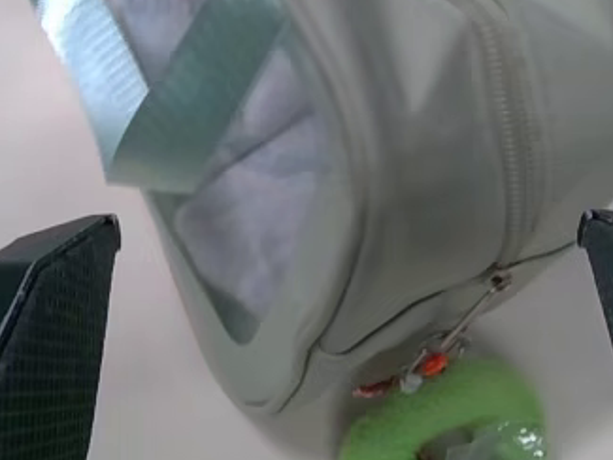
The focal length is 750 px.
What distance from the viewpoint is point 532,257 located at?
18.0cm

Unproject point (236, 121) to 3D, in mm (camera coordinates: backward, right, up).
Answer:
(-186, -17, 27)

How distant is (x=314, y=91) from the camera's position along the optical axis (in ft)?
0.468

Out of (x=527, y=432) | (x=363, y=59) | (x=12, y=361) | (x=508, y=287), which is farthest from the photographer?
(x=527, y=432)

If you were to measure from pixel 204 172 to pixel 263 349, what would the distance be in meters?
0.051

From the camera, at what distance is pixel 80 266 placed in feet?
0.284

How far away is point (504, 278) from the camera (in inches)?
7.06

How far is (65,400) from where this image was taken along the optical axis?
0.259 feet

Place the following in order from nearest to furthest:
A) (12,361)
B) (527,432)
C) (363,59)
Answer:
(12,361) < (363,59) < (527,432)

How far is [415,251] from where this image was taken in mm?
153

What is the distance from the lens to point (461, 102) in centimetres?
14.4

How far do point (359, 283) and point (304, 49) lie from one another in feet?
0.159

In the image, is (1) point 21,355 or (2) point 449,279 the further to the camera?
(2) point 449,279

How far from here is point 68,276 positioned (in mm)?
82

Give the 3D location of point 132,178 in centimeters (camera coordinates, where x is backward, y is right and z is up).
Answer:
(-20.9, -4.9, 1.5)

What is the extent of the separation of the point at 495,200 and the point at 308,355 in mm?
61

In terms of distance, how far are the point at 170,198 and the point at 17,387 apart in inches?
6.88

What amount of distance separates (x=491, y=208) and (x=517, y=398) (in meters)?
0.121

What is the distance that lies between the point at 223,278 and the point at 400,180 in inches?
3.73

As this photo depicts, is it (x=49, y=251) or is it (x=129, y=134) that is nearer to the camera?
(x=49, y=251)

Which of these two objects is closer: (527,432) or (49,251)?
(49,251)

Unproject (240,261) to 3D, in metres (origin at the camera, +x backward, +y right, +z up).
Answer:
(-0.212, -0.019, -0.009)

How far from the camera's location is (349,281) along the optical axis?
0.506 ft
